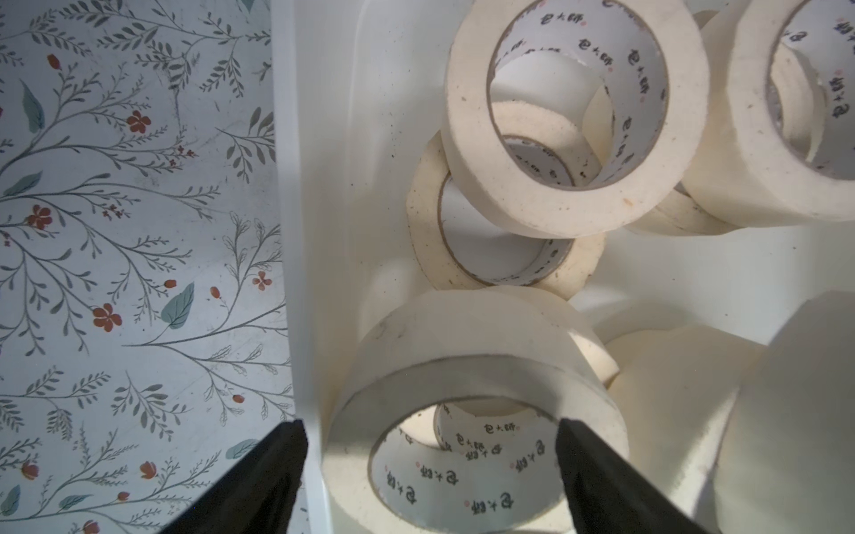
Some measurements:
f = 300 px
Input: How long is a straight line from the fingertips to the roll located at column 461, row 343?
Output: Approx. 30 mm.
